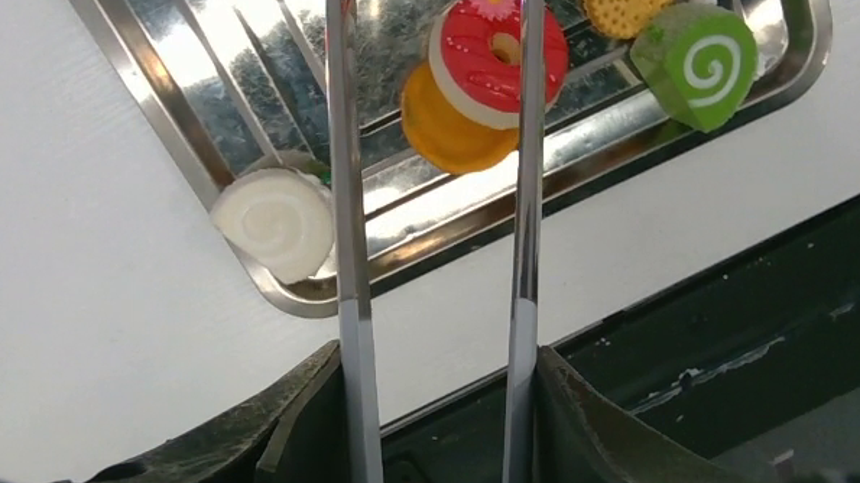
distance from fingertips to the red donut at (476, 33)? 0.190 m
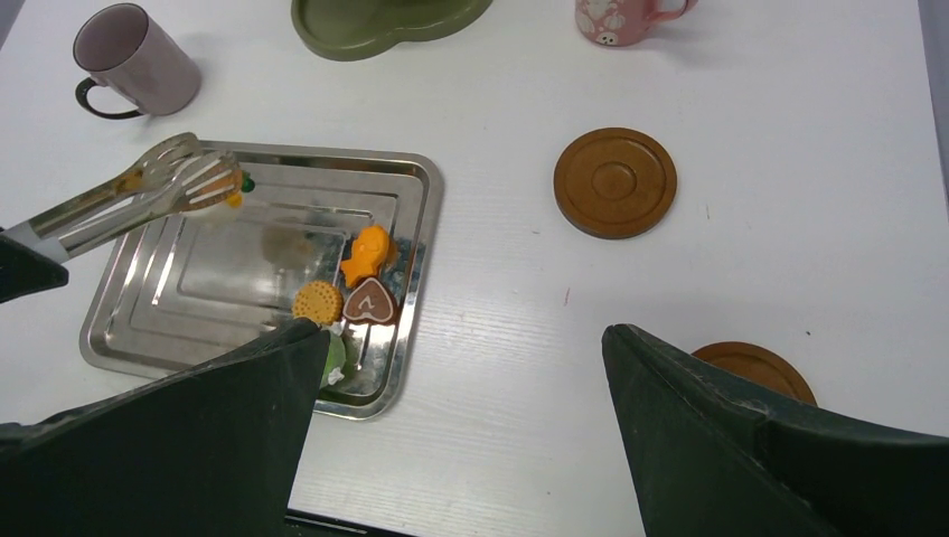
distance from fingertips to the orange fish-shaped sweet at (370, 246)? 0.318 m
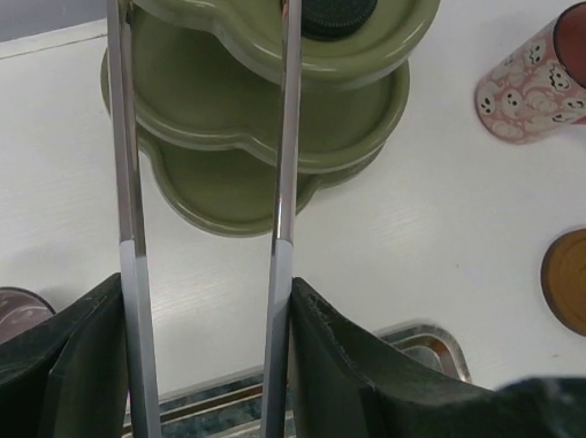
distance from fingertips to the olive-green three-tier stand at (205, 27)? 0.150 m
